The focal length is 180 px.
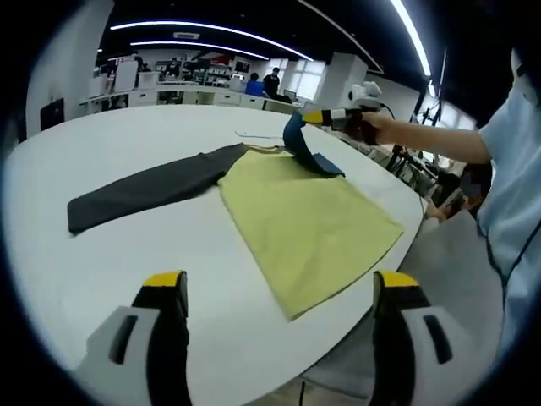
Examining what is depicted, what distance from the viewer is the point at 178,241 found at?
0.20 metres

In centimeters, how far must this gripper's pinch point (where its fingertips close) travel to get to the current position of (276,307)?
8.0

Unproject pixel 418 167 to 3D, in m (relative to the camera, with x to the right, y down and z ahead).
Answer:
(0.810, -0.183, 0.779)

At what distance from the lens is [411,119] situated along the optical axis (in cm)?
77.5

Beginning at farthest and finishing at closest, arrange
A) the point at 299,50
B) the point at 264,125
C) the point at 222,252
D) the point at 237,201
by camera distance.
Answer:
the point at 299,50, the point at 264,125, the point at 237,201, the point at 222,252

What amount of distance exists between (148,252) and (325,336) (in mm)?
228

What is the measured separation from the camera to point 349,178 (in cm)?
52.5

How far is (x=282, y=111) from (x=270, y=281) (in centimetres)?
307.2

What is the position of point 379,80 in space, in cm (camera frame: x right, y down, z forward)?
(289.4, -337.7, 360.6)

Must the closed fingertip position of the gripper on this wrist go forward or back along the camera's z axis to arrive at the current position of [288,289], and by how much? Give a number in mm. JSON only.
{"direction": "forward", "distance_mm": 64}

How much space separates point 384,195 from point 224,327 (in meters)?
0.56

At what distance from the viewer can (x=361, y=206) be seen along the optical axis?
402 mm

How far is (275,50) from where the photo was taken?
14.856 ft

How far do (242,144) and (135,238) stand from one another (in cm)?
37.8

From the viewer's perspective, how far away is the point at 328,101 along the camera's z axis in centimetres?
388.2

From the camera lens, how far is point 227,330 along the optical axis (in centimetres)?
13.4

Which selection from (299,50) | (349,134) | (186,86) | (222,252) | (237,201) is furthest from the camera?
(299,50)

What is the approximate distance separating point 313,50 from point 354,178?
17.808 ft

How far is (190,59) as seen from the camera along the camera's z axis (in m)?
3.91

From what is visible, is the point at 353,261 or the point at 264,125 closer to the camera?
the point at 353,261

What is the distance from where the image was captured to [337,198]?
0.40m

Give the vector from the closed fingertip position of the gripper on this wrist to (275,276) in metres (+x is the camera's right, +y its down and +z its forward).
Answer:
(-0.001, 0.041, 0.075)

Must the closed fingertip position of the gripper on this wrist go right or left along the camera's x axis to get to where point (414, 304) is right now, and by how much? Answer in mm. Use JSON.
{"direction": "right", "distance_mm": 70}

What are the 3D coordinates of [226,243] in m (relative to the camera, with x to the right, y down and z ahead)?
(-0.067, 0.057, 0.224)

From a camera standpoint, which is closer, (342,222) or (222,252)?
(222,252)

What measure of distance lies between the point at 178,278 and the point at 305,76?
20.660 feet

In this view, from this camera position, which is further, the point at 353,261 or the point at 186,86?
the point at 186,86
